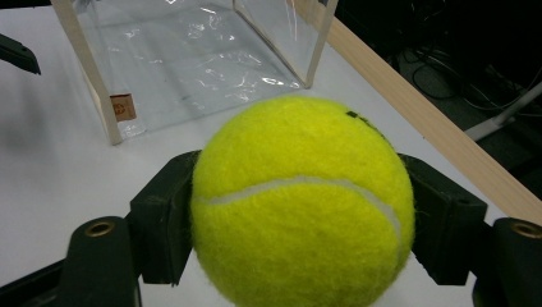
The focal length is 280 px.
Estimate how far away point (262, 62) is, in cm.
39.2
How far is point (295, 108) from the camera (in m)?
0.072
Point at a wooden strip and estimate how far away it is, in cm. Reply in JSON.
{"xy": [471, 160], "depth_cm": 37.5}
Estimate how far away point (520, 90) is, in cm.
147.0
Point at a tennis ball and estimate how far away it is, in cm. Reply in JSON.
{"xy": [302, 207], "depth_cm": 6.0}
